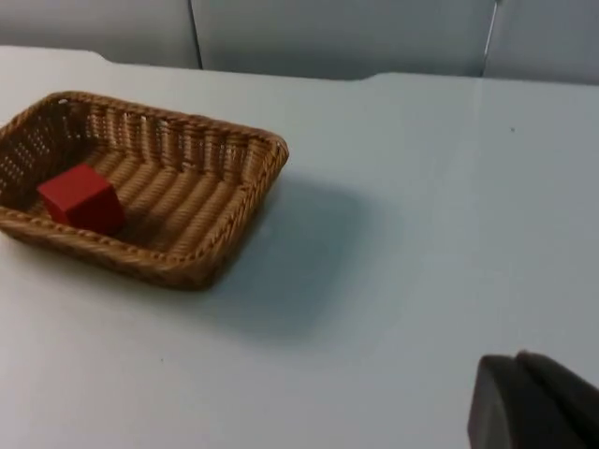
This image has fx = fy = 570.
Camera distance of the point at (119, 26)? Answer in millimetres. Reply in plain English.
Measured from the camera, the point at (119, 26) is 849 millimetres away.
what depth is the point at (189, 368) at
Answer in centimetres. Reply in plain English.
Along the camera's viewing axis, the point at (189, 368) is 45.5 centimetres out.
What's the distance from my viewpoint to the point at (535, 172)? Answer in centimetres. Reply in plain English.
In camera coordinates, the point at (535, 172) has a depth of 61.8 centimetres.
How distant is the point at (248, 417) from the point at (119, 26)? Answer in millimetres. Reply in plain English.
The point at (119, 26) and the point at (248, 417) sit about 659 millimetres from each other.
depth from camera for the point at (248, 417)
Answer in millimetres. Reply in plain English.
The point at (248, 417) sits 422 millimetres from the camera.
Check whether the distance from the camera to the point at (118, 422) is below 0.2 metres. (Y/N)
N
